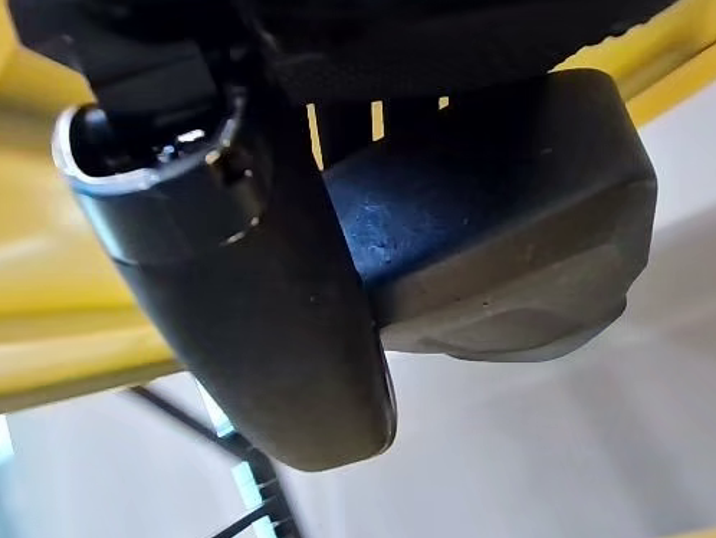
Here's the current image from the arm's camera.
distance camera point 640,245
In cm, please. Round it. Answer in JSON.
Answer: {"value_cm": 8}
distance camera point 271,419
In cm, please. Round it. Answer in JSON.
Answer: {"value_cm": 8}
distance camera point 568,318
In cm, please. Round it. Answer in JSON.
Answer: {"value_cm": 9}
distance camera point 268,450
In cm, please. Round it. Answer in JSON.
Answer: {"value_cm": 9}
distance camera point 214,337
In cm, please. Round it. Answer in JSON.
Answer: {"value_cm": 7}
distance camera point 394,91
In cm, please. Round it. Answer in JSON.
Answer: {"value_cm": 6}
